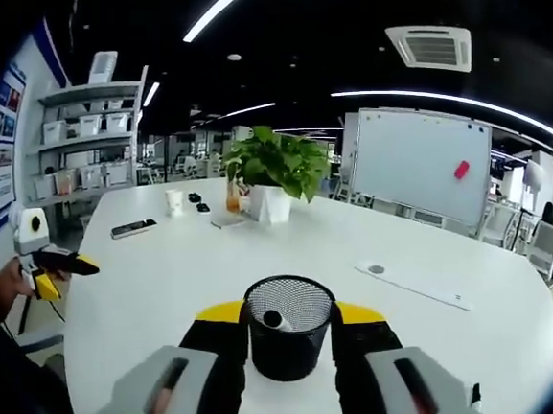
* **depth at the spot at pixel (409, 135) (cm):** 95.9
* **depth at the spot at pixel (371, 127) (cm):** 113.9
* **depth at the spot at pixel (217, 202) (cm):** 93.2
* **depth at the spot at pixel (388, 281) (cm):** 35.7
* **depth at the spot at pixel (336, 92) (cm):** 371.4
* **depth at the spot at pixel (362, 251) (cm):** 49.7
